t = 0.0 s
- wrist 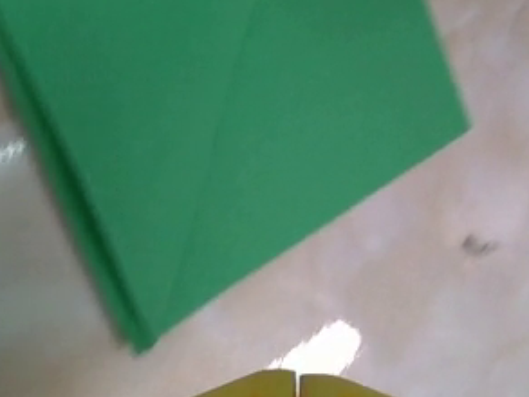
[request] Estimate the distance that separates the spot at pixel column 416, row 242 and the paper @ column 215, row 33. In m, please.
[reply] Somewhere around 0.065 m.
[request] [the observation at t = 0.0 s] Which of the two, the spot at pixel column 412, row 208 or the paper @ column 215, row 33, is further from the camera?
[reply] The spot at pixel column 412, row 208 is deeper.
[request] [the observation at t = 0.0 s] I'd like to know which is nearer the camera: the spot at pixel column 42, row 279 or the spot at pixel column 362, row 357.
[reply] The spot at pixel column 42, row 279.
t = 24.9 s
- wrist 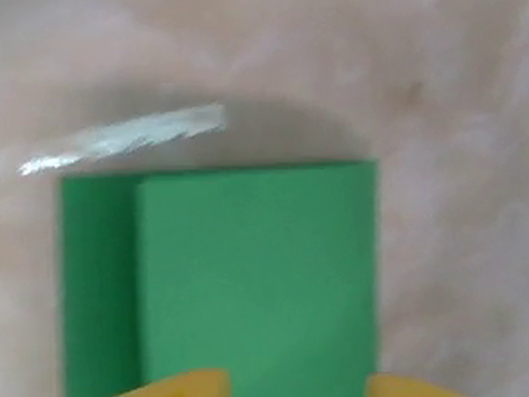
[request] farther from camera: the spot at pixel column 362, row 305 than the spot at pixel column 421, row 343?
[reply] No.
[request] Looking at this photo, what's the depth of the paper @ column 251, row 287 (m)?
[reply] Depth: 0.160 m.
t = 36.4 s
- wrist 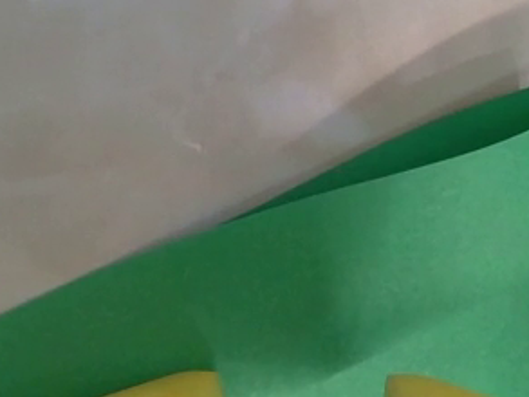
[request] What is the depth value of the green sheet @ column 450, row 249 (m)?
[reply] Looks like 0.103 m.
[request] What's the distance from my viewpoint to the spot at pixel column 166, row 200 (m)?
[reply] Its depth is about 0.083 m.
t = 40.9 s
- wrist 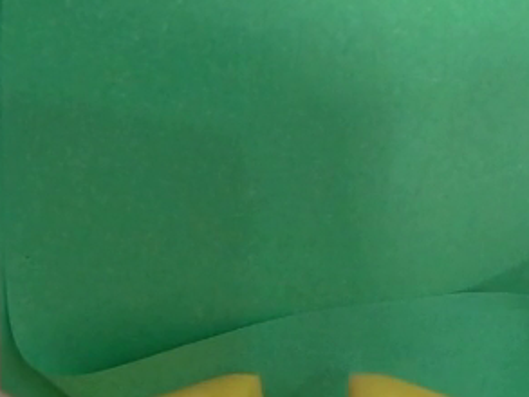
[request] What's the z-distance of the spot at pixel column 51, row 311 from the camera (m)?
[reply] Looks like 0.078 m.
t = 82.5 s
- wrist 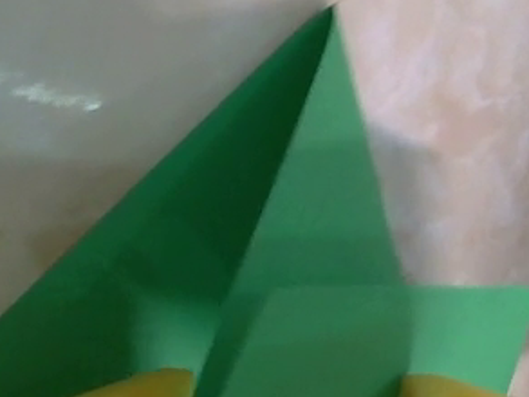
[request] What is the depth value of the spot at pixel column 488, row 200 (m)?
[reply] The spot at pixel column 488, row 200 sits about 0.183 m away.
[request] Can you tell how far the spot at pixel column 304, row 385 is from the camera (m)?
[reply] About 0.085 m from the camera.
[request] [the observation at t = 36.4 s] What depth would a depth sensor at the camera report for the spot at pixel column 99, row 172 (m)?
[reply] The spot at pixel column 99, row 172 sits about 0.078 m away.
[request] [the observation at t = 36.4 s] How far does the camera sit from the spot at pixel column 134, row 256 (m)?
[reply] Close to 0.083 m.
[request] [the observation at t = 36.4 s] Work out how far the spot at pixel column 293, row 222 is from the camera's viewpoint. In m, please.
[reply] About 0.090 m.
